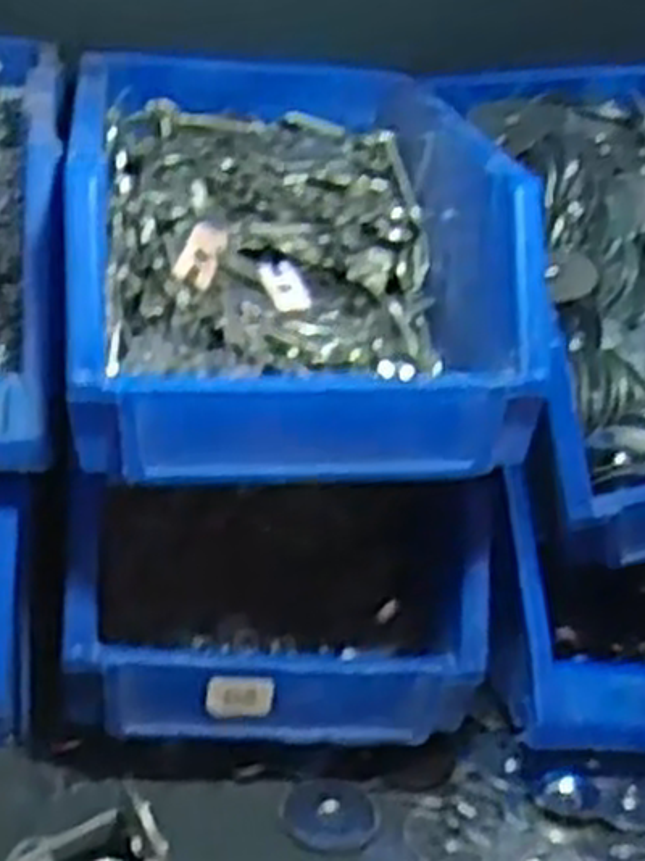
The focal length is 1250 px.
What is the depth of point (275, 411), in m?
0.593
